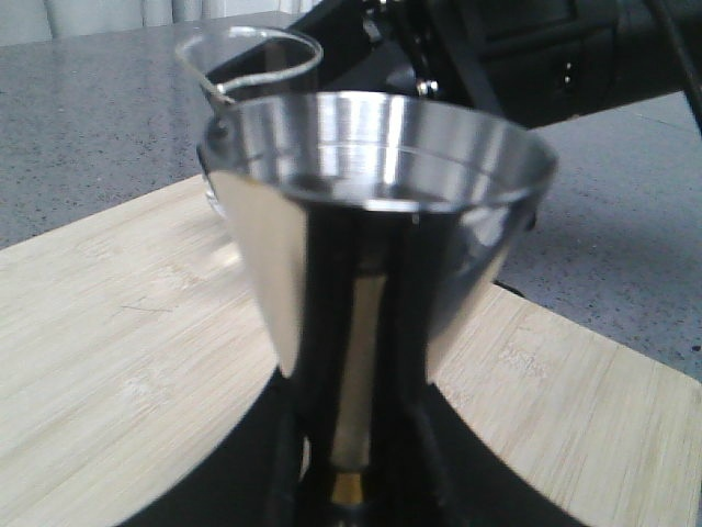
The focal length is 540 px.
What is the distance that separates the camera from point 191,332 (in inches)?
8.65

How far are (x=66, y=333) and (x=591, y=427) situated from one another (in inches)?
8.06

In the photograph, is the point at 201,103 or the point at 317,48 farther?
the point at 201,103

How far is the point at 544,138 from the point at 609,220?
0.482ft

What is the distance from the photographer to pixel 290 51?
0.203 metres

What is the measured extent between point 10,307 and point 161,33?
0.497 meters

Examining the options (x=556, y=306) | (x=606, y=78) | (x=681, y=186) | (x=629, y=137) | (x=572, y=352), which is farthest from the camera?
(x=629, y=137)

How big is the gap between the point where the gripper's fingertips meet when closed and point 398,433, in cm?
3.5

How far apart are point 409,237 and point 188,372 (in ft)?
0.542

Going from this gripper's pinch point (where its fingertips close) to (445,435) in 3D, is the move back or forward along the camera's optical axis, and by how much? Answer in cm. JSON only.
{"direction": "back", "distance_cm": 3.8}

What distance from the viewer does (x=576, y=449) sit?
0.200 m

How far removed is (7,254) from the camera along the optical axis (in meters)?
0.239

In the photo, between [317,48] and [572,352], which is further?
[572,352]

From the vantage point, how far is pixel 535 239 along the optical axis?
34.7 centimetres

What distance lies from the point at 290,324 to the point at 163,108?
414mm

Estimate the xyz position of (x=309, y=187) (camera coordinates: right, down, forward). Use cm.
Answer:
(-0.9, -1.1, 11.2)

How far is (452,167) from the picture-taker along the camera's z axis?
11.3cm

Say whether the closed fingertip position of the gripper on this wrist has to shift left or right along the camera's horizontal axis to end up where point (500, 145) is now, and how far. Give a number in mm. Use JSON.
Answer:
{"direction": "right", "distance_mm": 29}

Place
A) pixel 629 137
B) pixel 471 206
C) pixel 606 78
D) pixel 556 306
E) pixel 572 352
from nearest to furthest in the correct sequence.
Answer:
pixel 471 206 → pixel 606 78 → pixel 572 352 → pixel 556 306 → pixel 629 137

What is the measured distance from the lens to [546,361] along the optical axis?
0.237 m

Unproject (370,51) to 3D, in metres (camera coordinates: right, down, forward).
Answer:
(0.007, -0.075, 0.214)

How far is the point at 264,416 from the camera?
0.267 feet

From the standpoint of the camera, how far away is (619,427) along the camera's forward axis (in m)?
0.212

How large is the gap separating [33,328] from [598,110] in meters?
0.224

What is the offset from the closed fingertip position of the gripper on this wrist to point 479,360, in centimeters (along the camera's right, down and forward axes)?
(5.5, 1.8, 11.5)

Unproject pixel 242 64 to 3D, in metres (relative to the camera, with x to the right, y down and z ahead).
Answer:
(-0.041, -0.066, 0.203)

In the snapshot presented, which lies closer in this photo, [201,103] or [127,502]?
[127,502]
